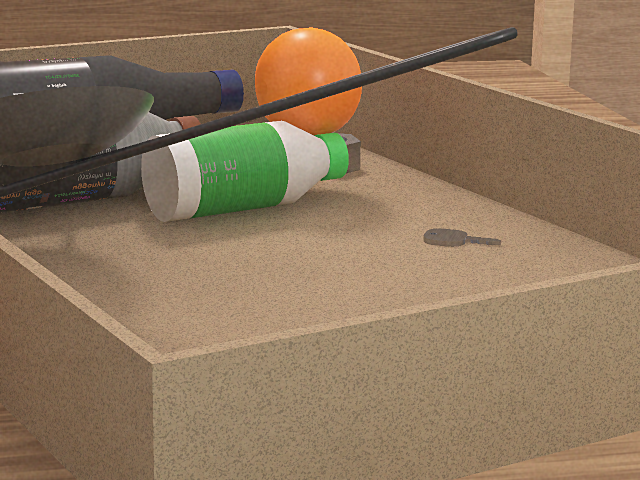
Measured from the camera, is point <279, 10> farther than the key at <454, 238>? Yes
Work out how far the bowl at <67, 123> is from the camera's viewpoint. 83.8 centimeters
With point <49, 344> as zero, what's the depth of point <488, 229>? 32.6 centimeters
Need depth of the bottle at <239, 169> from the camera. 95.4 centimeters
